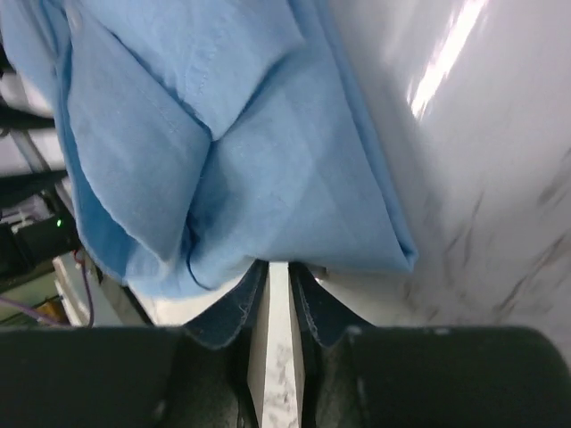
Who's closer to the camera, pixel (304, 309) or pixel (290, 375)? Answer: pixel (304, 309)
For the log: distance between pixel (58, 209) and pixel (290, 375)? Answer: 49.0 centimetres
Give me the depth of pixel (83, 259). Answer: 54.6 centimetres
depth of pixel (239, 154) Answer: 12.7 centimetres
